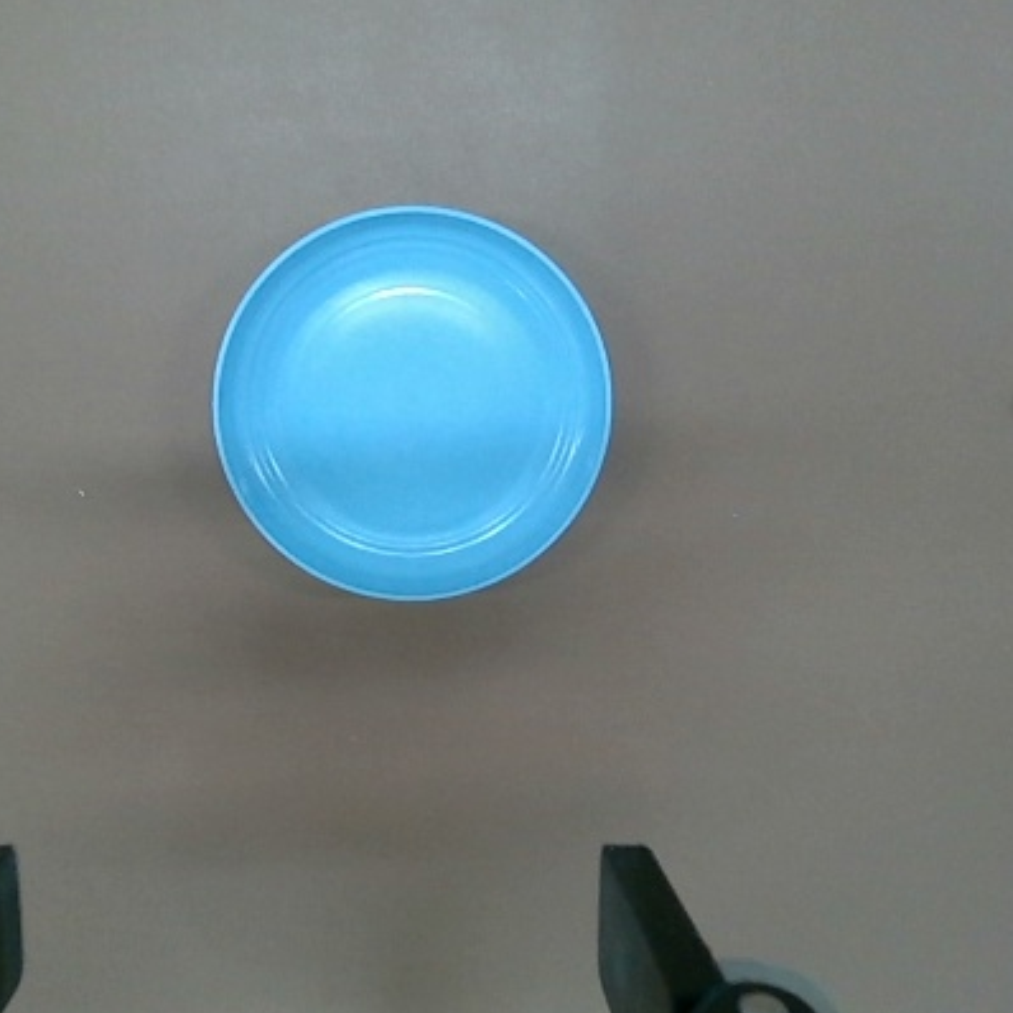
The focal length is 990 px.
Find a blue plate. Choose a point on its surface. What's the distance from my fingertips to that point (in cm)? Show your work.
Where the fingertips would meet: pixel (312, 867), depth: about 16.4 cm
Blue plate: pixel (413, 375), depth: about 50.1 cm
Forward = object depth - fingertip depth = 50.1 - 16.4 = 33.7 cm
Right of the fingertips: about 3.0 cm
Down from the fingertips: about -12.3 cm
Total distance = sqrt(forward^2 + right^2 + down^2) = sqrt(33.7^2 + 3.0^2 + (-12.3)^2) = 36.0 cm
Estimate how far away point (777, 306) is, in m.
0.498
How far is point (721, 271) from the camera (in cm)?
49.4
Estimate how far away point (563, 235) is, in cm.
49.1
